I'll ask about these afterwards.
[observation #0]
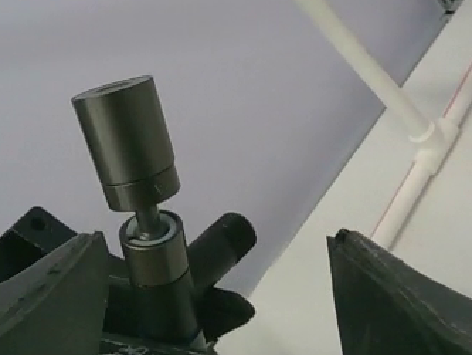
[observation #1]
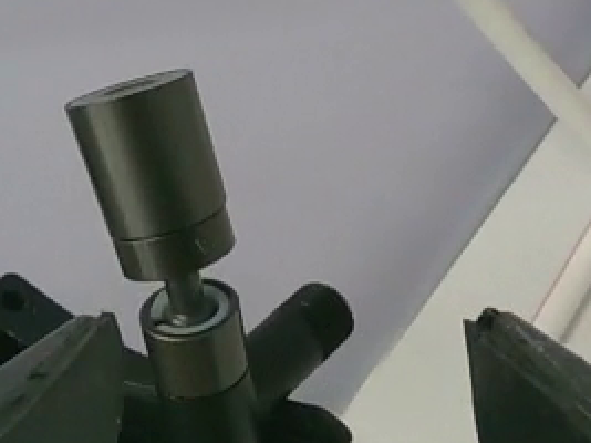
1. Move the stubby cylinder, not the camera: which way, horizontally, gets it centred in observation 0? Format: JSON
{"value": "right"}
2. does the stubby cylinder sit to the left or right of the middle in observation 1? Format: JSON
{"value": "left"}
